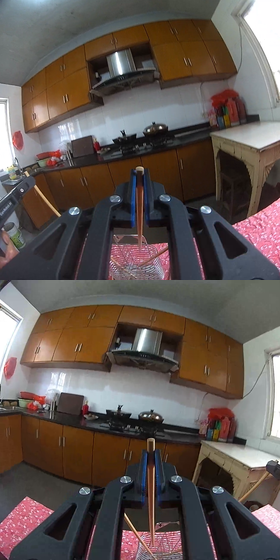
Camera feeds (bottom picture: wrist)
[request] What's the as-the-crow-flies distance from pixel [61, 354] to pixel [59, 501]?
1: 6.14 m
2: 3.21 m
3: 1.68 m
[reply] 3
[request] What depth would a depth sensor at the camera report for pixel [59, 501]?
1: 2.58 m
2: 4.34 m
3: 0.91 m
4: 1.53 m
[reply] 3
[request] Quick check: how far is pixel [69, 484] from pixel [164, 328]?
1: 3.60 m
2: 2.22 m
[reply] 2
